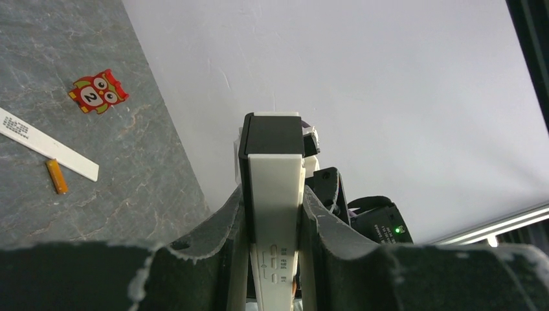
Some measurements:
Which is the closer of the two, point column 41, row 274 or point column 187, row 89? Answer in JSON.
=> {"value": "point column 41, row 274"}
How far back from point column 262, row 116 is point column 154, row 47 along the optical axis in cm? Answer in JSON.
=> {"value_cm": 66.2}
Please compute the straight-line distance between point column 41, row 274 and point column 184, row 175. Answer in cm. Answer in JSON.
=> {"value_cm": 68.9}
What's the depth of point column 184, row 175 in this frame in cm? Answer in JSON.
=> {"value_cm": 68.8}
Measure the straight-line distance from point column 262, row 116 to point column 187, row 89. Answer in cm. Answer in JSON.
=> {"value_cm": 74.4}
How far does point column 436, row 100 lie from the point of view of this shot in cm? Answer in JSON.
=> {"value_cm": 75.9}
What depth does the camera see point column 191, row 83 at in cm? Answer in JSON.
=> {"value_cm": 78.5}
